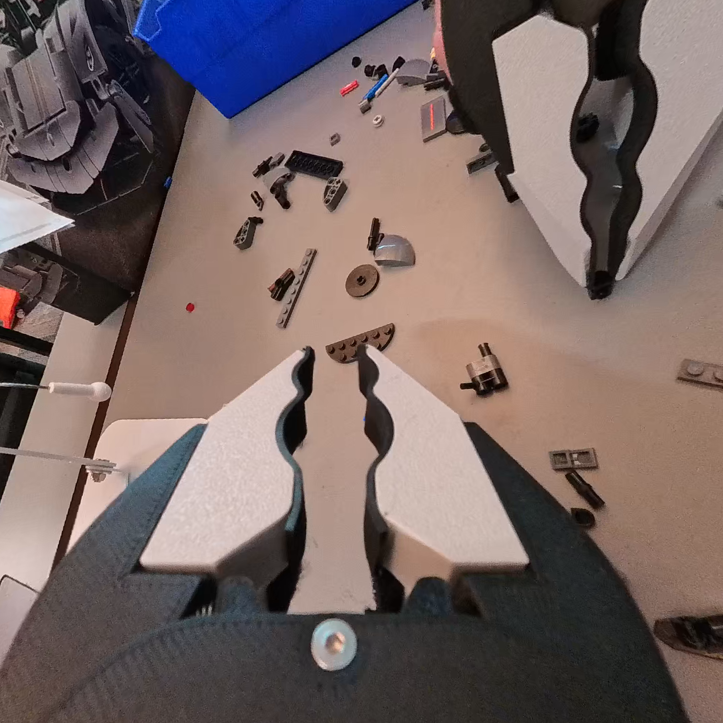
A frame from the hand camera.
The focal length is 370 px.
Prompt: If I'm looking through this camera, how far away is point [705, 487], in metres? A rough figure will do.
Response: 0.14

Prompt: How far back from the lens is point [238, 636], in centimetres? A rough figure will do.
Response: 5

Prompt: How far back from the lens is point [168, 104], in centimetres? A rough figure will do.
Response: 46

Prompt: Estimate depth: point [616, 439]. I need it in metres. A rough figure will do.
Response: 0.16

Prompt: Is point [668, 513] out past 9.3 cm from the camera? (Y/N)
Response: Y

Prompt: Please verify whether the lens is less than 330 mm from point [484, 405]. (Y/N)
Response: Y

